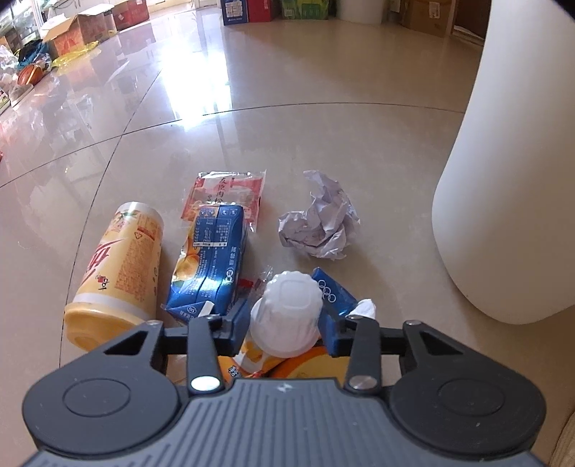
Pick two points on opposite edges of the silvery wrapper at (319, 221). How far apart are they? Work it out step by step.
Real size: about 7.0 cm
Opposite edges: (304, 251), (340, 185)
Size in pixels = sqrt((340 - 304)^2 + (251 - 185)^2) = 75 px
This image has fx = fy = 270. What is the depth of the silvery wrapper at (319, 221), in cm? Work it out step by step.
Depth = focal length * real size / size in pixels = 270 * 7.0 / 75 = 25.2 cm
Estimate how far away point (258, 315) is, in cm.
13.3
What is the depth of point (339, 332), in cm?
10.2
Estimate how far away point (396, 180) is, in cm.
31.7
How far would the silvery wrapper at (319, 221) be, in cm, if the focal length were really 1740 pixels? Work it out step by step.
Depth = focal length * real size / size in pixels = 1740 * 7.0 / 75 = 162.4 cm
